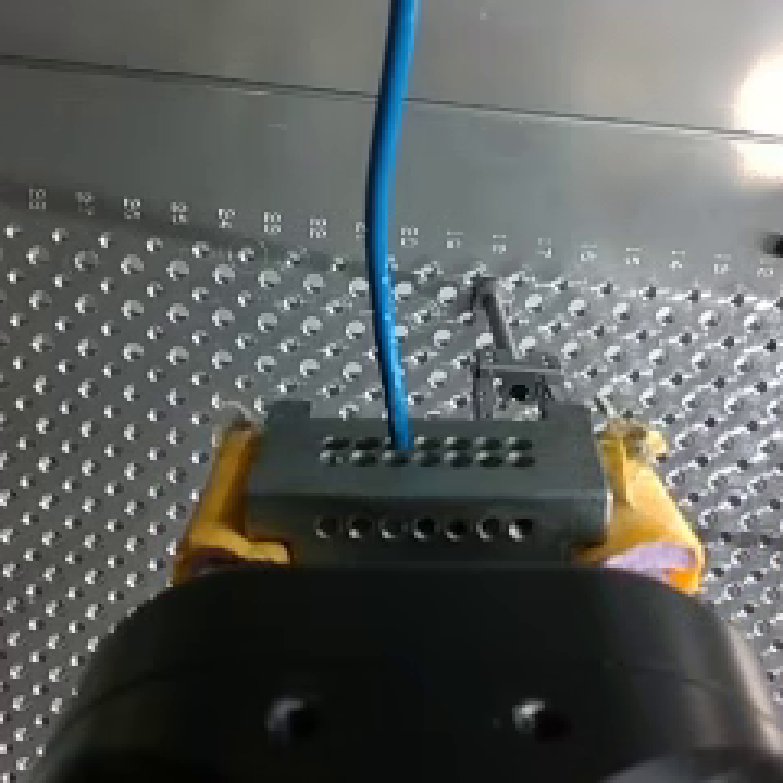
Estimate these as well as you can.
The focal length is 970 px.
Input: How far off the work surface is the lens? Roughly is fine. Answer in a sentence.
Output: The camera is 0.43 m above the work surface.
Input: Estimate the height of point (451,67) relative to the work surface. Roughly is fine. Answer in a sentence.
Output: Measured up from the work surface, point (451,67) is at 0.00 m.
